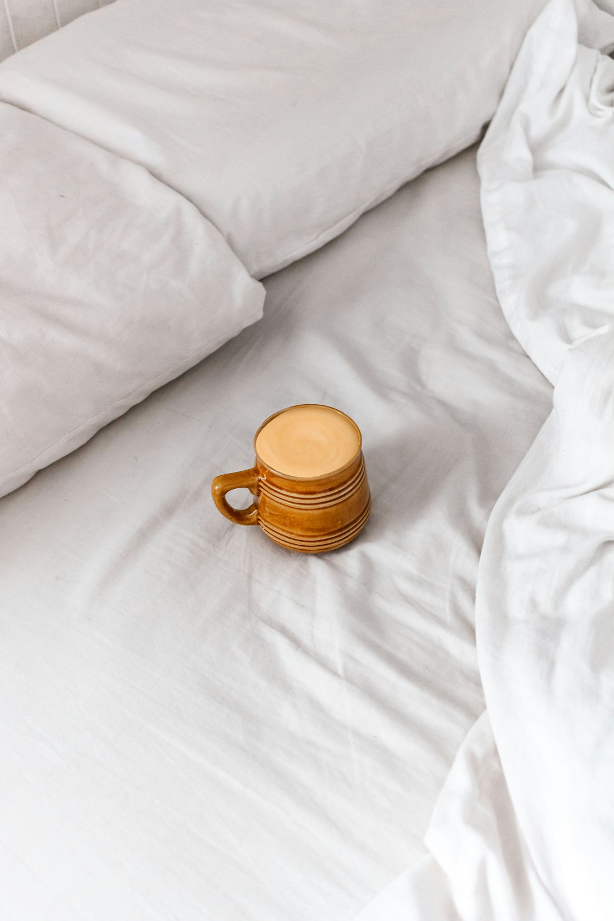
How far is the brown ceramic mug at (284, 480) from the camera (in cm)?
52.3
